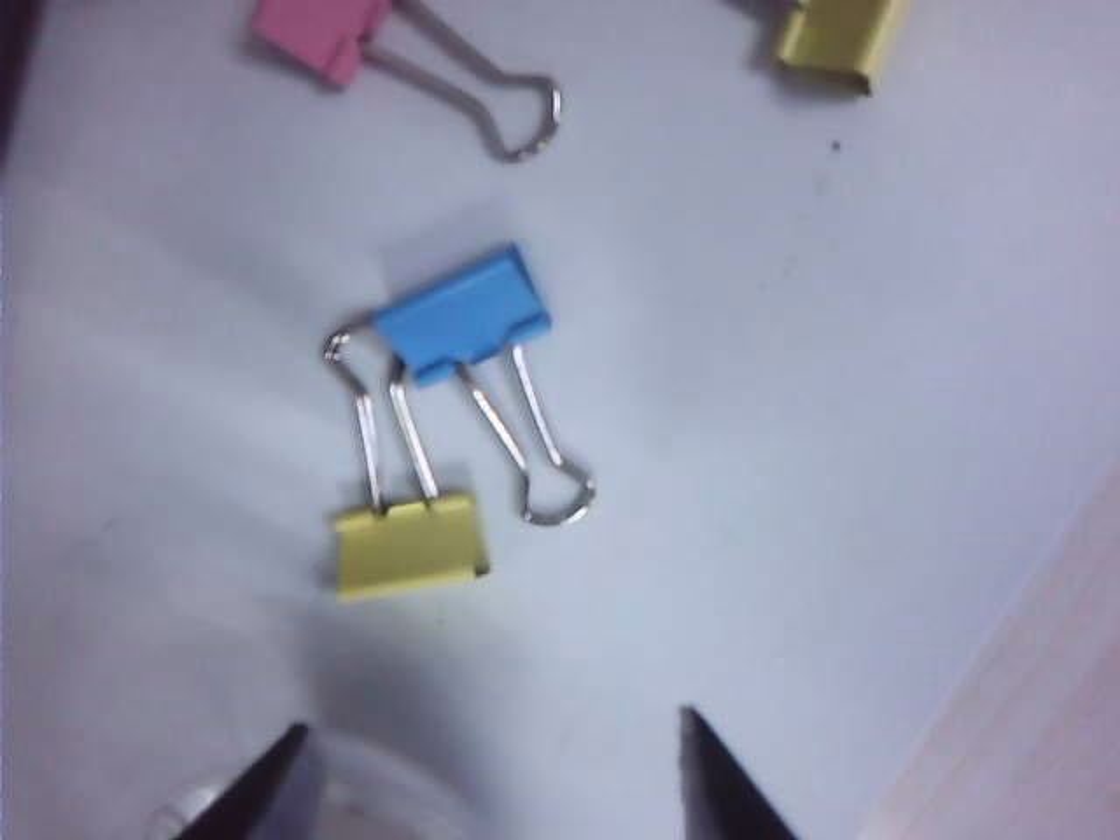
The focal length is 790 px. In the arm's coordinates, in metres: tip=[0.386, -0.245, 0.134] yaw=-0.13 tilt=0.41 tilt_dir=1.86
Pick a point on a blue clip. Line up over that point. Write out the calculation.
Blue clip: pixel (483, 307)
Spot straight below the gripper: (574, 590)
Offset right in the picture ≈ -0.015 m
Offset up in the picture ≈ 0.052 m
Picture right, in the arm's axes = (cos(yaw), sin(yaw)) = (cos(-0.13), sin(-0.13)) = (0.992, -0.130)
Picture up, in the arm's axes = (-sin(yaw), cos(yaw)) = (0.130, 0.992)
Move = offset right × picture right + offset up × picture up = -0.015 × (0.992, -0.130) + 0.052 × (0.130, 0.992) = (-0.008, 0.054) m
Target = tip + move = (0.386, -0.245) + (-0.008, 0.054) = (0.378, -0.191) m
Distance to move = √((-0.008)² + 0.054²) = 0.055 m
Lined up before moving (within 0.02 m)? 0.055 ≥ 0.02, so no
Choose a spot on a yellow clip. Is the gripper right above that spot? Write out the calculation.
Yellow clip: pixel (837, 39)
Spot straight below the gripper: (574, 590)
Offset right in the picture ≈ 0.039 m
Offset up in the picture ≈ 0.091 m
Picture right, in the arm's axes = (cos(yaw), sin(yaw)) = (cos(-0.13), sin(-0.13)) = (0.992, -0.130)
Picture up, in the arm's axes = (-sin(yaw), cos(yaw)) = (0.130, 0.992)
Move = offset right × picture right + offset up × picture up = 0.039 × (0.992, -0.130) + 0.091 × (0.130, 0.992) = (0.051, 0.085) m
Target = tip + move = (0.386, -0.245) + (0.051, 0.085) = (0.437, -0.160) m
Distance to move = √(0.051² + 0.085²) = 0.099 m
Lined up (within 0.02 m)? 0.099 ≥ 0.02, so no
